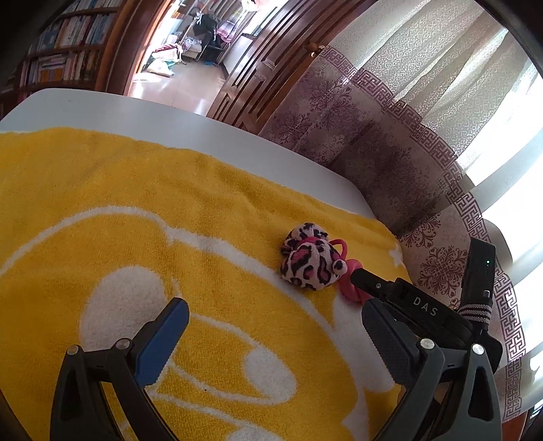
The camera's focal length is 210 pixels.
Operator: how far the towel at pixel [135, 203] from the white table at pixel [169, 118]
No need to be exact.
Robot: 18 centimetres.
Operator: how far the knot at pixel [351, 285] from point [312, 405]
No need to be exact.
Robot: 13 centimetres.
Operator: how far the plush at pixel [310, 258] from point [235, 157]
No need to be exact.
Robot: 18 centimetres.
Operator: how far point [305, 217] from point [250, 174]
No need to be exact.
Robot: 9 centimetres.
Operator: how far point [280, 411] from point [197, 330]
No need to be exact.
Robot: 8 centimetres.
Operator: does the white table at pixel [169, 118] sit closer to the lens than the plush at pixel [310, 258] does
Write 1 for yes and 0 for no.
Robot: 0
